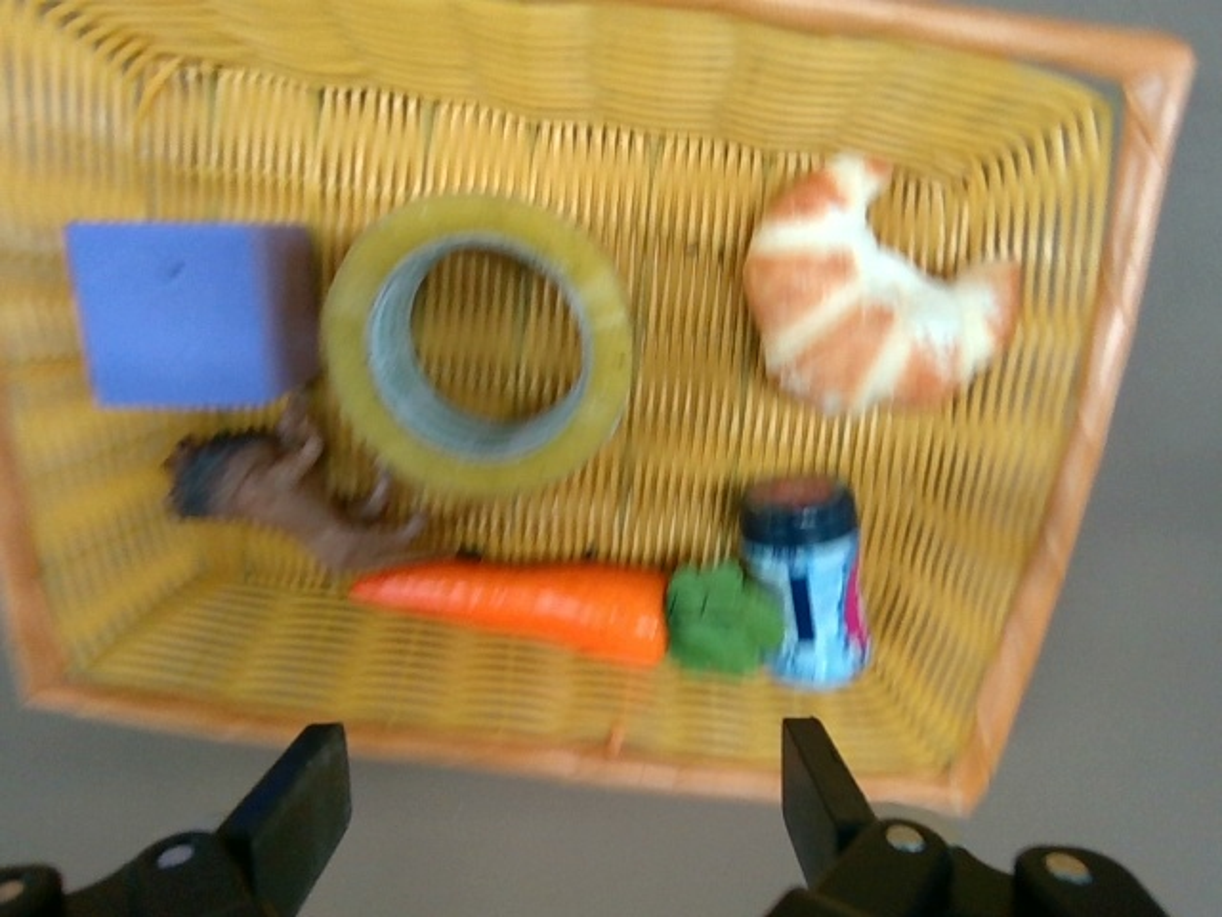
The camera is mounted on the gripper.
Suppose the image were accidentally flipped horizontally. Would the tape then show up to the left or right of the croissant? right
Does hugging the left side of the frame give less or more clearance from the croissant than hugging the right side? more
